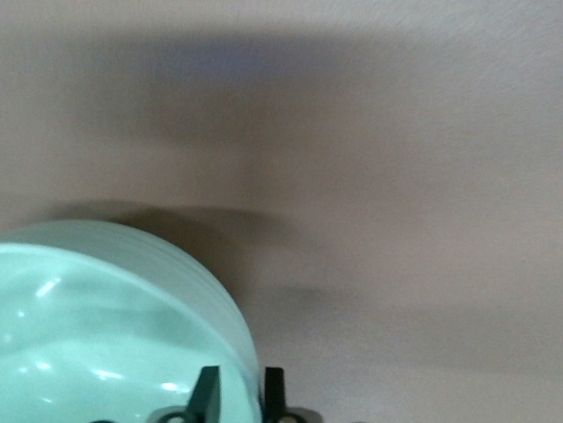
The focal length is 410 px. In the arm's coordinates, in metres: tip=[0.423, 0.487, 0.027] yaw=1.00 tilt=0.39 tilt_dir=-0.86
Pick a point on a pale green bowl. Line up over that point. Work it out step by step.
Pale green bowl: at (71, 324)
Going straight down, the gripper lands at: (256, 332)
Gap right in the image ≈ -0.089 m
Gap up in the image ≈ 0.005 m
Image right, in the arm's axes = (cos(yaw), sin(yaw)) = (cos(1.00), sin(1.00)) = (0.540, 0.841)
Image up, in the arm's axes = (-sin(yaw), cos(yaw)) = (-0.841, 0.540)
Move = gap right * image right + gap up * image up = -0.089 * (0.540, 0.841) + 0.005 * (-0.841, 0.540) = (-0.052, -0.072) m
Target = tip + move = (0.423, 0.487) + (-0.052, -0.072) = (0.371, 0.415) m
Distance to move = sqrt((-0.052)^2 + (-0.072)^2) = 0.089 m
Lined up before the move (within 0.02 m)? 0.089 >= 0.02, so no
